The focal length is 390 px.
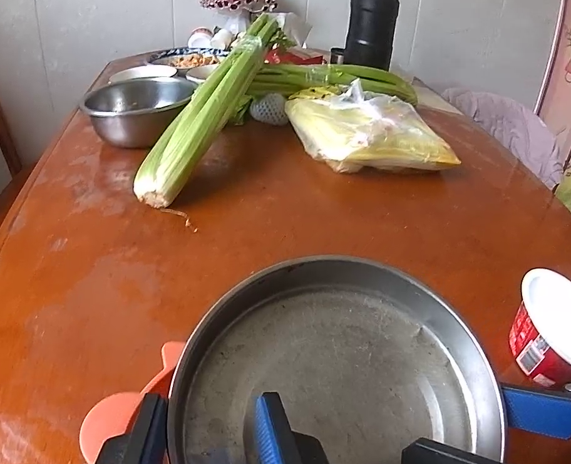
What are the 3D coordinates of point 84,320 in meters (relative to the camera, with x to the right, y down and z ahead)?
(-0.151, 0.064, 0.255)

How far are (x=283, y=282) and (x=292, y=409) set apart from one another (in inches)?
1.97

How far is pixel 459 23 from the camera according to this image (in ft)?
3.807

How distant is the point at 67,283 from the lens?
281 mm

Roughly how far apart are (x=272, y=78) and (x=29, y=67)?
0.866m

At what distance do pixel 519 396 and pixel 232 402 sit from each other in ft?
0.401

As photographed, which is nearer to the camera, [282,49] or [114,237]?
[114,237]

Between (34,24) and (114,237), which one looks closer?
(114,237)

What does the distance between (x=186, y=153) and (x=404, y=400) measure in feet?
0.988

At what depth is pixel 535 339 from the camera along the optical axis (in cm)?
25.0

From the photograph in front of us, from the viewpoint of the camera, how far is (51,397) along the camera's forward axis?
0.656 ft

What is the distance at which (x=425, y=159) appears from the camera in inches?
18.63

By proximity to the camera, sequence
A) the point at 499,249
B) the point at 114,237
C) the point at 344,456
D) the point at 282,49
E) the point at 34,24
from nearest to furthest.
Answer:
the point at 344,456, the point at 114,237, the point at 499,249, the point at 282,49, the point at 34,24

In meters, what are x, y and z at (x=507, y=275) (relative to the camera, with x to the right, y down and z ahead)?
(0.245, 0.034, 0.370)

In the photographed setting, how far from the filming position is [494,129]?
1.274 meters

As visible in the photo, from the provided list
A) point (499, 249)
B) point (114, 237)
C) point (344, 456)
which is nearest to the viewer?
point (344, 456)

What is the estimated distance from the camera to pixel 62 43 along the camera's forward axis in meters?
0.903

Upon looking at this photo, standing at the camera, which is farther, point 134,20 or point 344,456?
point 134,20

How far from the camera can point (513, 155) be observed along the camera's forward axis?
69.0 cm

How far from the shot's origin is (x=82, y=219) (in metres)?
0.350

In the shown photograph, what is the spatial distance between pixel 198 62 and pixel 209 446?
75.3cm

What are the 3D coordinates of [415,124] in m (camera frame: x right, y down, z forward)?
(0.192, -0.161, 0.527)

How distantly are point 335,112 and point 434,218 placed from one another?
0.185m
